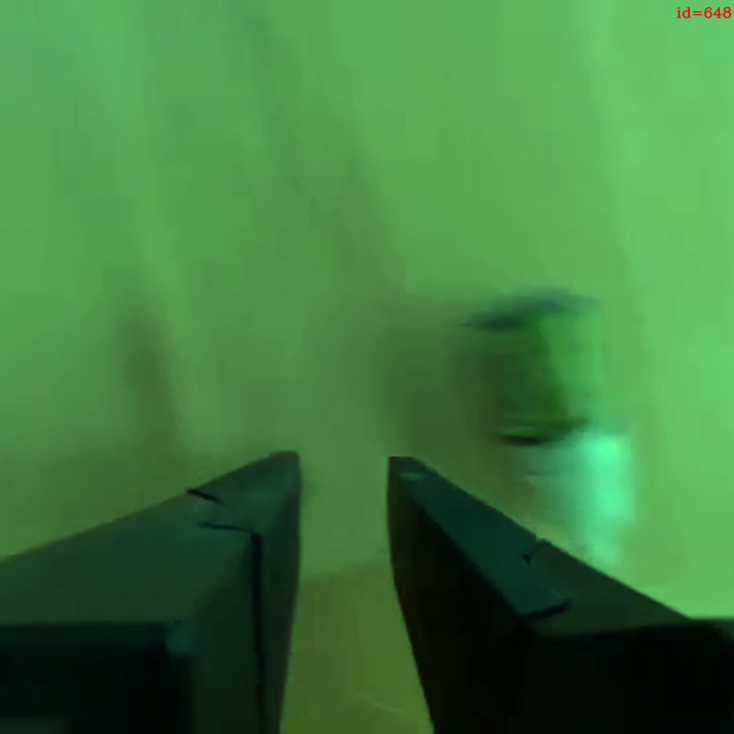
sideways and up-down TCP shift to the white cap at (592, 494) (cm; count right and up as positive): (+4.7, -1.0)
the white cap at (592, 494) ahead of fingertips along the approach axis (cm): 1.3
